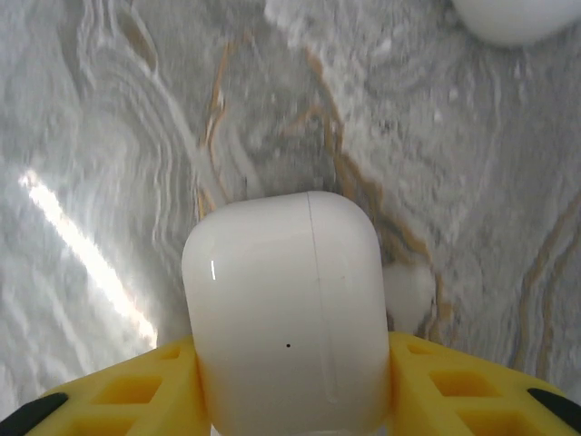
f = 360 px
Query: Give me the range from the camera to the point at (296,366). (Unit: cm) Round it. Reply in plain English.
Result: Close to 7 cm.
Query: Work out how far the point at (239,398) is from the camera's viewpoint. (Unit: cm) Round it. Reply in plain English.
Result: Looks like 8 cm.
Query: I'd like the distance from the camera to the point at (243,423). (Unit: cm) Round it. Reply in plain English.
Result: The camera is 8 cm from the point at (243,423).
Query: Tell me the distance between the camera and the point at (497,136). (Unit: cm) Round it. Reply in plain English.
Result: Estimated at 9 cm.
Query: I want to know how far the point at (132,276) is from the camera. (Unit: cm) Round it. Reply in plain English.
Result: Close to 9 cm.
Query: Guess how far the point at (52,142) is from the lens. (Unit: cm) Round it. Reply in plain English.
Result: Roughly 9 cm.
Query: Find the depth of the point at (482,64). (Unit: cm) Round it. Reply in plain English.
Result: About 9 cm.
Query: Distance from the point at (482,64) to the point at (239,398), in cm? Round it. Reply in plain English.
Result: They're about 10 cm apart.
